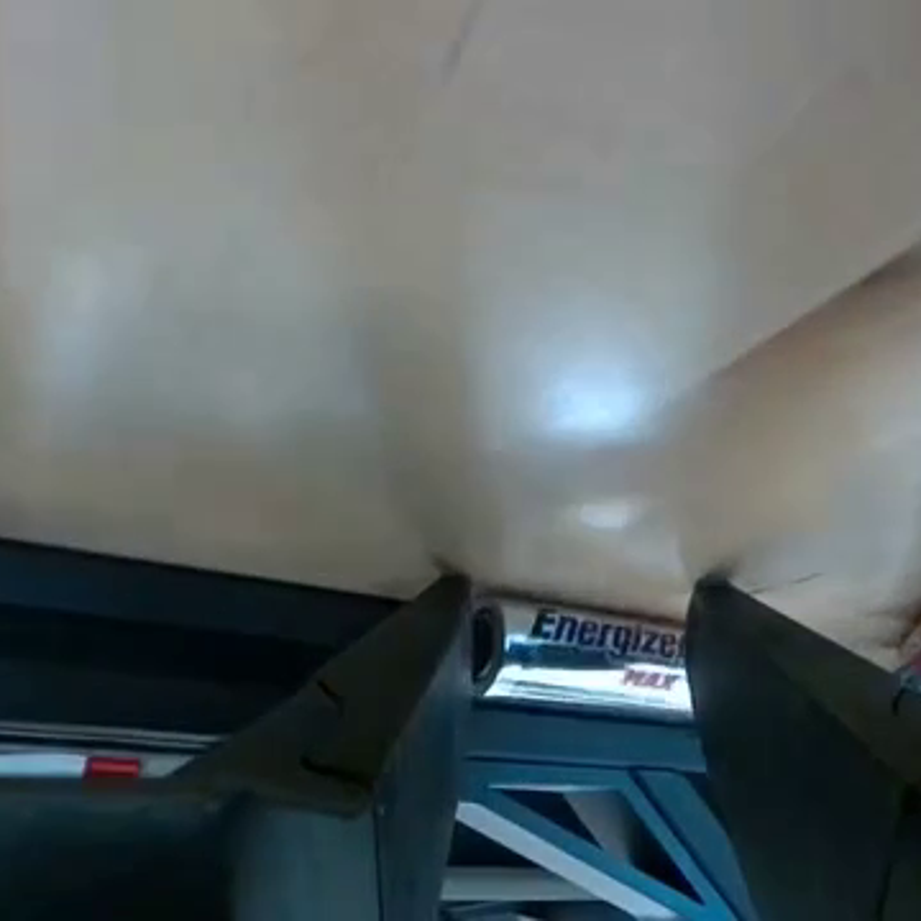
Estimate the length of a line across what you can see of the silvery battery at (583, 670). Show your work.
Physical size ≈ 1.4 cm
Endpoints: (580, 706), (590, 612)
Apparent size = √((590 − 580)² + (706 − 612)²) = 95 px
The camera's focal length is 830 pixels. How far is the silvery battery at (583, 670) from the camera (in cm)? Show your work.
Depth = focal length × physical size / apparent size = 830 × 1.4 / 95 = 12.2 cm
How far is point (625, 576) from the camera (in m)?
0.114
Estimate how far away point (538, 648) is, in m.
0.111
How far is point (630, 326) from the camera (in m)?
0.056
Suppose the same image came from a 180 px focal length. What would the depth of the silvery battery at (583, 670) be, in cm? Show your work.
Depth = focal length × physical size / apparent size = 180 × 1.4 / 95 = 2.7 cm
